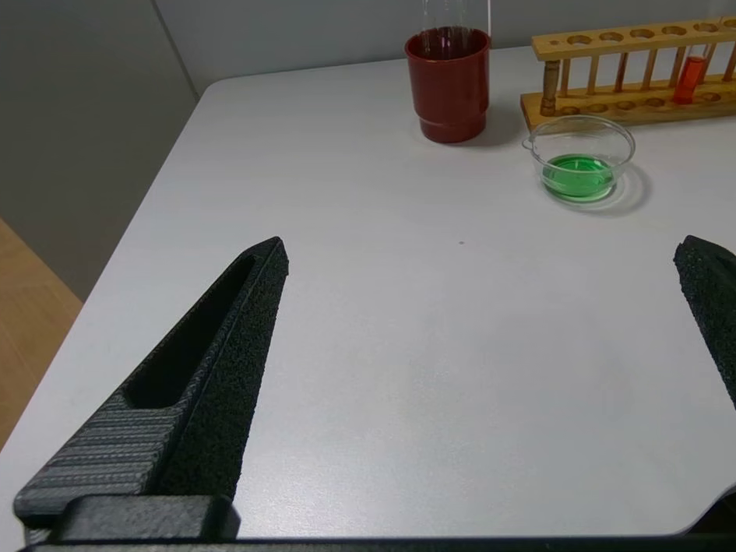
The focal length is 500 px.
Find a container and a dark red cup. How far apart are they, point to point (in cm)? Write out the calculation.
Container: at (582, 148), depth ≈ 48.4 cm
Dark red cup: at (447, 79), depth ≈ 46.1 cm
Offset across the image ≈ 14.3 cm
Depth offset = 48.4 − 46.1 = 2.3 cm
Straight-line distance = √(offset across the image² + depth offset²) = √(14.3² + 2.3²) = 14.5 cm
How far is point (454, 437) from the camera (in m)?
0.297
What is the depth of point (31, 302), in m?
1.590
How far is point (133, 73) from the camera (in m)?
0.677
